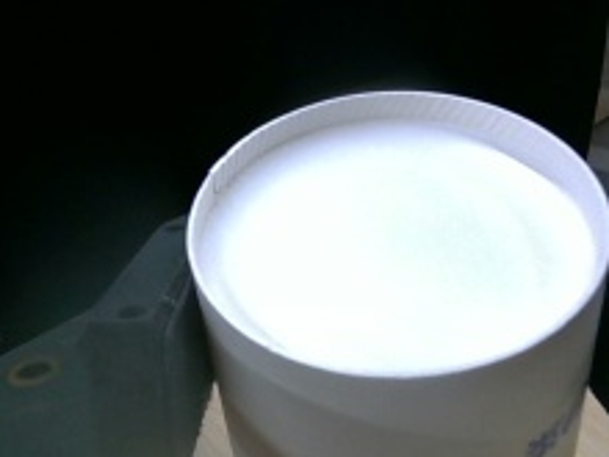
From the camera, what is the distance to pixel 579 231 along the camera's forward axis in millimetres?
78

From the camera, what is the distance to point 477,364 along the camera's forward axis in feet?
0.206

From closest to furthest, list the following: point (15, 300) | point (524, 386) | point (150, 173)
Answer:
point (524, 386) < point (15, 300) < point (150, 173)

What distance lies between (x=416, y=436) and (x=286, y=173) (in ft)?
0.141

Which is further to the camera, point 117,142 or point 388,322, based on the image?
point 117,142

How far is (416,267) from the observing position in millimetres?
78

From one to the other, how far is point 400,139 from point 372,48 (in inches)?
31.10

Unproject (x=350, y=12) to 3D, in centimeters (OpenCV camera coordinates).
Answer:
(6.2, -28.9, 79.6)

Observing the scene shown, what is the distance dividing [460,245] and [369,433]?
0.090 feet

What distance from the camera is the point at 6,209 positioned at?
0.634 metres

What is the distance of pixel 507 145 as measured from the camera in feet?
0.293

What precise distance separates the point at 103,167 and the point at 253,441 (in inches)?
25.36

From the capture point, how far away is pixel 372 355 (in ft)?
0.229

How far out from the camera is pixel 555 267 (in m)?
0.075

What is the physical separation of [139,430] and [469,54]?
99.0 cm

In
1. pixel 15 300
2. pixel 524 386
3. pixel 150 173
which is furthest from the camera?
pixel 150 173

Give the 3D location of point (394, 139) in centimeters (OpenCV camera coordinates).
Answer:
(1.4, -1.4, 9.4)

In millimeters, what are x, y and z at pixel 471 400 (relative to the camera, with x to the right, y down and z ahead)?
(18, 19, 65)

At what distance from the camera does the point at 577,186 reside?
81 mm

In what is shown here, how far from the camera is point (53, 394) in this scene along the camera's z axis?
0.203ft

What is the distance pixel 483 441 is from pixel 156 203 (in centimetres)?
69.7

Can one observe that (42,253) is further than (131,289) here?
Yes

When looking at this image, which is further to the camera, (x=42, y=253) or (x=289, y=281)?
(x=42, y=253)
